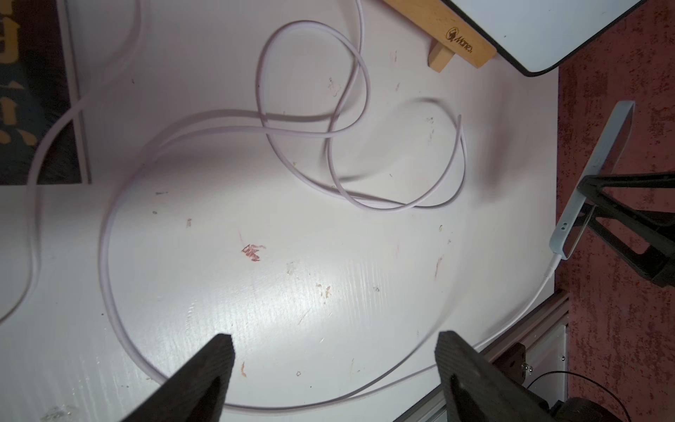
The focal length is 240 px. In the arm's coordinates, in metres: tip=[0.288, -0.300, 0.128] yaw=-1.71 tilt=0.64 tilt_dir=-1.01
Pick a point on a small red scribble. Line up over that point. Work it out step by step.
Small red scribble: at (252, 253)
Spot straight below the gripper: (266, 265)
Gap right in the image ≈ -0.011 m
Gap up in the image ≈ 0.012 m
Image right, in the arm's axes = (cos(yaw), sin(yaw)) = (cos(-1.71), sin(-1.71)) = (-0.139, -0.990)
Image up, in the arm's axes = (-sin(yaw), cos(yaw)) = (0.990, -0.139)
Move = gap right * image right + gap up * image up = -0.011 * (-0.139, -0.990) + 0.012 * (0.990, -0.139) = (0.013, 0.009) m
Goal = tip + move = (0.288, -0.300) + (0.013, 0.009) = (0.301, -0.291) m
Distance to move = sqrt(0.013^2 + 0.009^2) = 0.016 m
Lined up before the move (within 0.02 m)? 0.016 < 0.02, so yes
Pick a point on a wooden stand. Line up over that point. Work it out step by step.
Wooden stand: at (460, 39)
Spot straight below the gripper: (266, 265)
Gap right in the image ≈ 0.164 m
Gap up in the image ≈ 0.185 m
Image right, in the arm's axes = (cos(yaw), sin(yaw)) = (cos(-1.71), sin(-1.71)) = (-0.139, -0.990)
Image up, in the arm's axes = (-sin(yaw), cos(yaw)) = (0.990, -0.139)
Move = gap right * image right + gap up * image up = 0.164 * (-0.139, -0.990) + 0.185 * (0.990, -0.139) = (0.160, -0.188) m
Goal = tip + move = (0.288, -0.300) + (0.160, -0.188) = (0.448, -0.488) m
Distance to move = sqrt(0.160^2 + (-0.188)^2) = 0.247 m
Lined up before the move (within 0.02 m)? 0.247 >= 0.02, so no
